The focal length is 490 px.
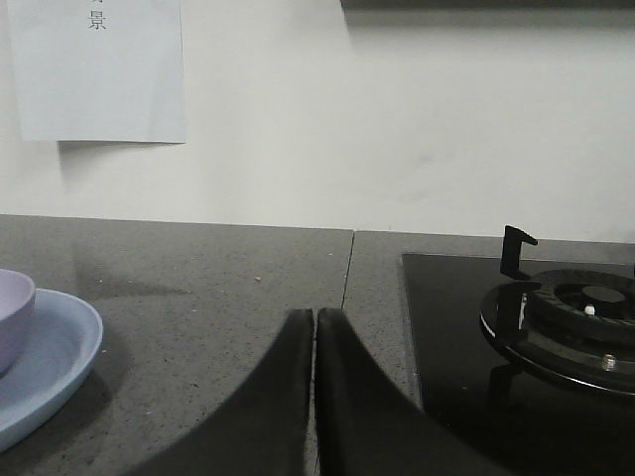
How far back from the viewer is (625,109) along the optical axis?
613 millimetres

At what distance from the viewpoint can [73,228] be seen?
682mm

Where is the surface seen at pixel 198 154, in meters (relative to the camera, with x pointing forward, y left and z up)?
(0.684, 0.161, 0.092)

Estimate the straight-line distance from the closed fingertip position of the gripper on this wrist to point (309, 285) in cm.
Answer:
37.4

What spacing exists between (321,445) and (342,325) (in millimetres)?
24

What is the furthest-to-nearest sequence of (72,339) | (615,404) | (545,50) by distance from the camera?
(545,50), (72,339), (615,404)

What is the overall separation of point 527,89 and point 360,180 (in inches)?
9.30

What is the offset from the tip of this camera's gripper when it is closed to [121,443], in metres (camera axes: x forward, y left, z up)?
(0.157, 0.108, -0.095)

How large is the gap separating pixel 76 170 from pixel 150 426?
0.52 m

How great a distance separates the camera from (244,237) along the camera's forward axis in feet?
2.10

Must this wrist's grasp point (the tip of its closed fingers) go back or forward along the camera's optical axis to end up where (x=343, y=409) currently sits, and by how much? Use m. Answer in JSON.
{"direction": "back", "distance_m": 0.045}

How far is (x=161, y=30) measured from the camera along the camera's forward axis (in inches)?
24.85

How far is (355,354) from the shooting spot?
9.3 centimetres

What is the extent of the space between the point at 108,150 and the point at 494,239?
0.54 metres

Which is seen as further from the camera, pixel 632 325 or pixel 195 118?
pixel 195 118

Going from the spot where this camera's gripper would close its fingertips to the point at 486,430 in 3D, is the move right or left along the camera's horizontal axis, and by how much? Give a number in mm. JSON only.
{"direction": "right", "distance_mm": 99}

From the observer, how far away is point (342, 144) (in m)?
0.66

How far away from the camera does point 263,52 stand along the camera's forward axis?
63.6 centimetres

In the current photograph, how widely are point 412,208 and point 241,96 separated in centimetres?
27.6

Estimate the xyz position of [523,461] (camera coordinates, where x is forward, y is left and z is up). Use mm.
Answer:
(263, -110, -128)

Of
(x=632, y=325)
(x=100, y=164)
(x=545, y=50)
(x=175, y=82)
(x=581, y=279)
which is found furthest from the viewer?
(x=100, y=164)

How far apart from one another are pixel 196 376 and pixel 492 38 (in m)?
0.52

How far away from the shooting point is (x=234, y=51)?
64.0cm

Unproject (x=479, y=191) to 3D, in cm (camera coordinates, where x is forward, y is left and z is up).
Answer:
(66.2, -22.1, 3.9)

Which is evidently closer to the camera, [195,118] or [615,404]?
[615,404]

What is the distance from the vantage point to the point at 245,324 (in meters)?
0.41

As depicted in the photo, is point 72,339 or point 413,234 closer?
point 72,339
